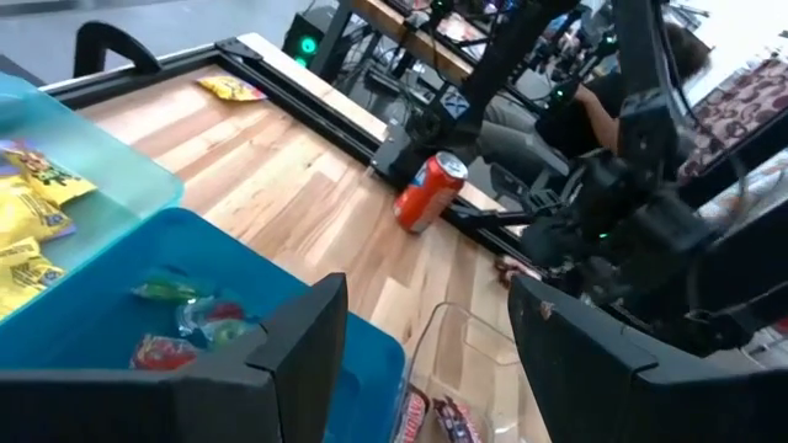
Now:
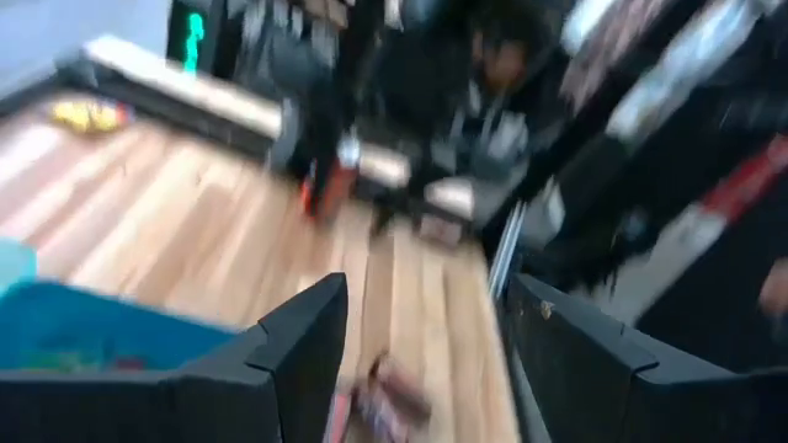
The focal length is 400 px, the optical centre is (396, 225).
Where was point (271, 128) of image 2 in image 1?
[377, 135]
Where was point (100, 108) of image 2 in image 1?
[241, 87]
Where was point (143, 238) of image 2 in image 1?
[258, 202]
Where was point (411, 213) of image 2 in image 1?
[494, 250]
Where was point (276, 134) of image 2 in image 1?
[381, 141]
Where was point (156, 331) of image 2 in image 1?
[265, 283]
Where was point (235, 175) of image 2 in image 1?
[341, 169]
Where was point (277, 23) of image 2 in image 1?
[379, 55]
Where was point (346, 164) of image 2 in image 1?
[451, 175]
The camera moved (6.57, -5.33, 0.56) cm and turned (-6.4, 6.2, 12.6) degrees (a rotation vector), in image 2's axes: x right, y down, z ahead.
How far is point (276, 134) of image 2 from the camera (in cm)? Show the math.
Match in image 1: (381, 141)
Lens distortion: small
With the camera's turn undone = (381, 141) rotated by (6.4, -6.2, -12.6) degrees = (313, 102)
Disparity in x = 313 − 276 = 37 px
Pixels from centre = 313 − 396 = -83 px
Depth = (focal length × move right − pixels from centre × move ahead) / disparity = (400 × 6.57 − (-83) × 0.56) / 37 = (2628 − (-46.48)) / 37 = 2674.48 / 37 = 72.3 cm
